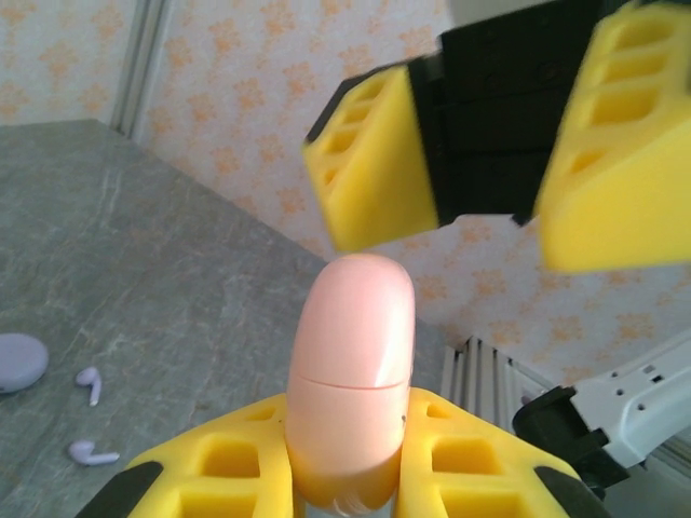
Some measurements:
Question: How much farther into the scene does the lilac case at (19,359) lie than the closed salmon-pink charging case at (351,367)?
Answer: About 0.256 meters

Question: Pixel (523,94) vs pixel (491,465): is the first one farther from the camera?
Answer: Yep

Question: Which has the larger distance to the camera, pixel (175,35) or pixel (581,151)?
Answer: Pixel (175,35)

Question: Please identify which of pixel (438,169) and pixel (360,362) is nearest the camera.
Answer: Pixel (360,362)

